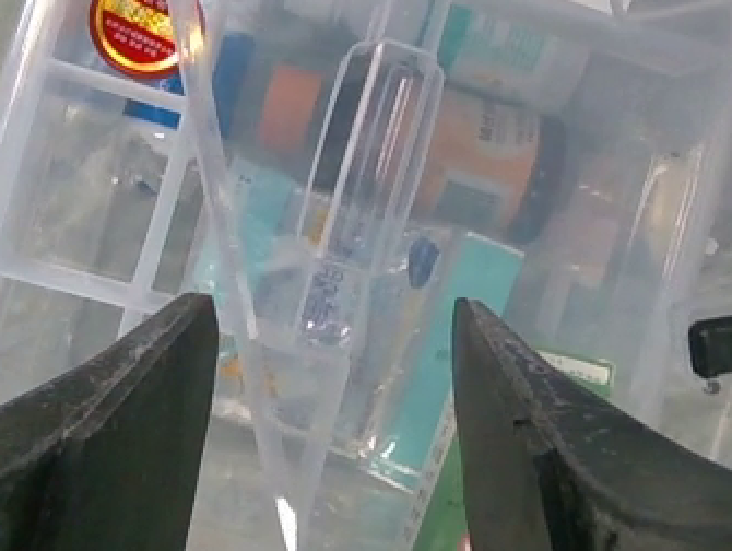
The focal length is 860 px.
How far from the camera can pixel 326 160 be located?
18.5 cm

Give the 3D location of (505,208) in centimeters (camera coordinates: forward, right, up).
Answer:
(19.1, 3.1, 1.5)

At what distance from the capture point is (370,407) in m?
0.192

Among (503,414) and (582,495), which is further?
(503,414)

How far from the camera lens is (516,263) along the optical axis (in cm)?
19.3

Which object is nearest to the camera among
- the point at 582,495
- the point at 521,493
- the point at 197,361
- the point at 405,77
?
the point at 582,495

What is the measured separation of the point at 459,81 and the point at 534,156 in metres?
0.024

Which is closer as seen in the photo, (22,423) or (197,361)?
(22,423)

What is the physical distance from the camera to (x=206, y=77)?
7.15 inches

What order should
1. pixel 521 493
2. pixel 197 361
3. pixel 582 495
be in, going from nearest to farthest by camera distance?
1. pixel 582 495
2. pixel 521 493
3. pixel 197 361

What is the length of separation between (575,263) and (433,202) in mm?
36

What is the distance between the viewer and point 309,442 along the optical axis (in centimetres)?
19.1

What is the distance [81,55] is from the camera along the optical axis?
18.2 cm

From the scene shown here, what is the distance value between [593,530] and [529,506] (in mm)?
19

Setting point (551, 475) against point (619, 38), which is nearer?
point (551, 475)

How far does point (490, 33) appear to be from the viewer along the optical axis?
18.6cm

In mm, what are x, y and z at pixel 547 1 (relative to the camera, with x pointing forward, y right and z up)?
(186, 40, 61)

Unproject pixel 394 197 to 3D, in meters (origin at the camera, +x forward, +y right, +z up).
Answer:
(0.188, 0.006, 0.017)

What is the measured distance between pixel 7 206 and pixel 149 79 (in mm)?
41

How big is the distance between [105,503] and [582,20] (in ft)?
0.475

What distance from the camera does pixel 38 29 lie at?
17.8 cm

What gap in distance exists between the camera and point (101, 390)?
0.339ft

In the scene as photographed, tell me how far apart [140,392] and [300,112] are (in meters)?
0.093
